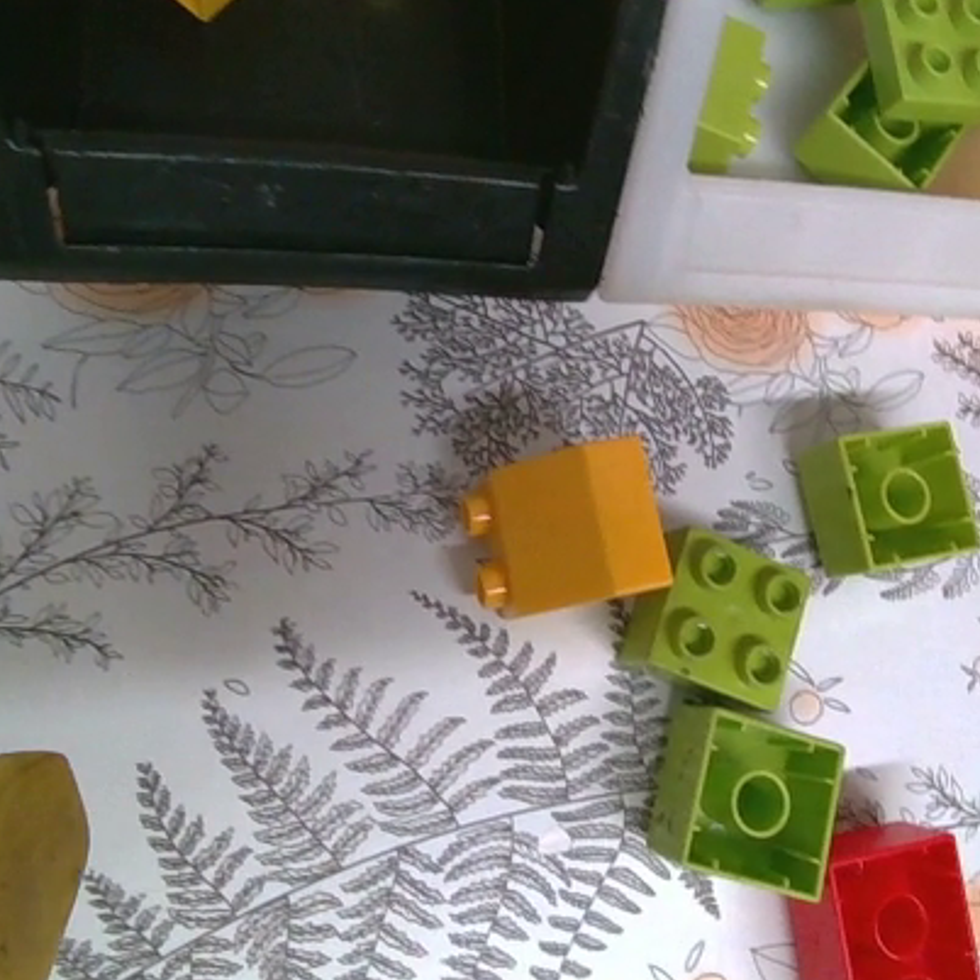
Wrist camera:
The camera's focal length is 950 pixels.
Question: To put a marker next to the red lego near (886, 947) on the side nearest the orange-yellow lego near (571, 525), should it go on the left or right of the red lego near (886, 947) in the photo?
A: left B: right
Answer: A

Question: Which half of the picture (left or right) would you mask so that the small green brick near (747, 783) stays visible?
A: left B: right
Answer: A

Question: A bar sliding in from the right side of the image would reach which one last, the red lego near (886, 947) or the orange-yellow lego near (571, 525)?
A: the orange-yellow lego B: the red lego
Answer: A

